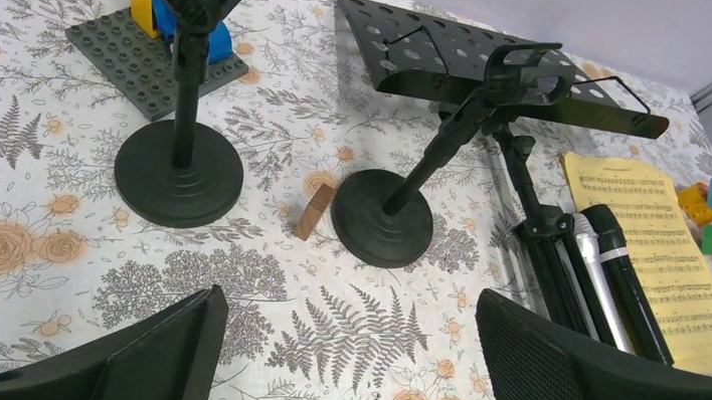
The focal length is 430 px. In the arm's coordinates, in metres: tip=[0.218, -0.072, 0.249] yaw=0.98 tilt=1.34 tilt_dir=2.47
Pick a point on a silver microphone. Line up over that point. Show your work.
Silver microphone: at (585, 234)
Where the gripper would land: (254, 384)
Gap right in the picture ≈ 0.351 m
Gap up in the picture ≈ 0.175 m
Picture right, in the arm's axes = (cos(yaw), sin(yaw)) = (cos(0.98), sin(0.98)) = (0.557, 0.830)
Picture up, in the arm's axes = (-sin(yaw), cos(yaw)) = (-0.830, 0.557)
Move = gap right × picture right + gap up × picture up = 0.351 × (0.557, 0.830) + 0.175 × (-0.830, 0.557) = (0.050, 0.389) m
Target = tip + move = (0.218, -0.072) + (0.050, 0.389) = (0.268, 0.317) m
Distance to move = √(0.050² + 0.389²) = 0.392 m
Already lined up (within 0.02 m)? 0.392 ≥ 0.02, so no
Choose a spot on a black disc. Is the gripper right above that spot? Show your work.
Black disc: at (182, 198)
Where the gripper would land: (254, 384)
Gap right in the picture ≈ -0.081 m
Gap up in the picture ≈ 0.150 m
Picture right, in the arm's axes = (cos(yaw), sin(yaw)) = (cos(0.98), sin(0.98)) = (0.557, 0.830)
Picture up, in the arm's axes = (-sin(yaw), cos(yaw)) = (-0.830, 0.557)
Move = gap right × picture right + gap up × picture up = -0.081 × (0.557, 0.830) + 0.150 × (-0.830, 0.557) = (-0.170, 0.016) m
Target = tip + move = (0.218, -0.072) + (-0.170, 0.016) = (0.048, -0.056) m
Distance to move = √((-0.170)² + 0.016²) = 0.171 m
Lined up (within 0.02 m)? 0.171 ≥ 0.02, so no
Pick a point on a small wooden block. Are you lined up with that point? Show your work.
Small wooden block: at (322, 199)
Where the gripper would land: (254, 384)
Gap right in the picture ≈ 0.035 m
Gap up in the picture ≈ 0.150 m
Picture right, in the arm's axes = (cos(yaw), sin(yaw)) = (cos(0.98), sin(0.98)) = (0.557, 0.830)
Picture up, in the arm's axes = (-sin(yaw), cos(yaw)) = (-0.830, 0.557)
Move = gap right × picture right + gap up × picture up = 0.035 × (0.557, 0.830) + 0.150 × (-0.830, 0.557) = (-0.105, 0.113) m
Target = tip + move = (0.218, -0.072) + (-0.105, 0.113) = (0.113, 0.041) m
Distance to move = √((-0.105)² + 0.113²) = 0.154 m
Lined up (within 0.02 m)? 0.154 ≥ 0.02, so no
